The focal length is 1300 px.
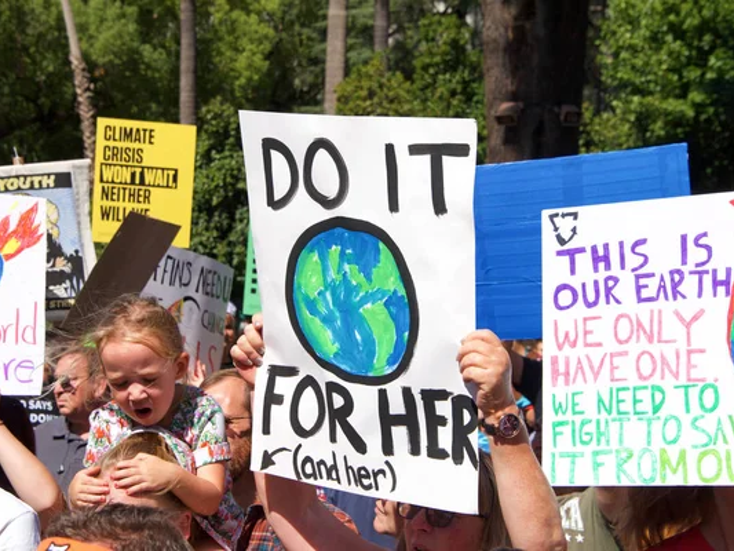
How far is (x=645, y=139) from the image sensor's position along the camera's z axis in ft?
60.2

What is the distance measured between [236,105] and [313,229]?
33504 millimetres

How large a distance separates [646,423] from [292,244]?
2.98ft

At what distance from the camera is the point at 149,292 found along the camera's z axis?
6.31m

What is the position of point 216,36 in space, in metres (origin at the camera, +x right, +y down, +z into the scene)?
(-4.20, -6.68, 36.34)

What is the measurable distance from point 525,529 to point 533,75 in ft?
17.2

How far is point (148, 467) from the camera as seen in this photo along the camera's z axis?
303cm

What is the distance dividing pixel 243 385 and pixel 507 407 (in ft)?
5.58

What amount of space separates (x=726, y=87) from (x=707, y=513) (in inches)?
545

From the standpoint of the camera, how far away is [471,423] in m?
2.75

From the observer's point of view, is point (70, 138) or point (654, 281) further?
point (70, 138)

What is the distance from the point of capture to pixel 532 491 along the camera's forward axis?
8.54 feet

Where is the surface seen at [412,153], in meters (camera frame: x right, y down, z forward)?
(0.10, -0.26, 2.80)

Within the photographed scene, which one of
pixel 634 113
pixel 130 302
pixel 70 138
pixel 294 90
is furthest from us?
pixel 294 90

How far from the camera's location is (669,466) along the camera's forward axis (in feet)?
9.19

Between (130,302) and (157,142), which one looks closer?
(130,302)

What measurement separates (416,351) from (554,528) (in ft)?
1.59

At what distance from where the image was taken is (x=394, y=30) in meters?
43.0

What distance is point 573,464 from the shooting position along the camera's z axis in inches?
116

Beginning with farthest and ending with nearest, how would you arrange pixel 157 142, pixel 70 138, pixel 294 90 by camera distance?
pixel 294 90, pixel 70 138, pixel 157 142

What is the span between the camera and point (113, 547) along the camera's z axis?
86.5 inches

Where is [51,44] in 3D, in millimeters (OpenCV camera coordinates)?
(-7781, -5692, 32033)

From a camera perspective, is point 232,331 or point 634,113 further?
point 634,113
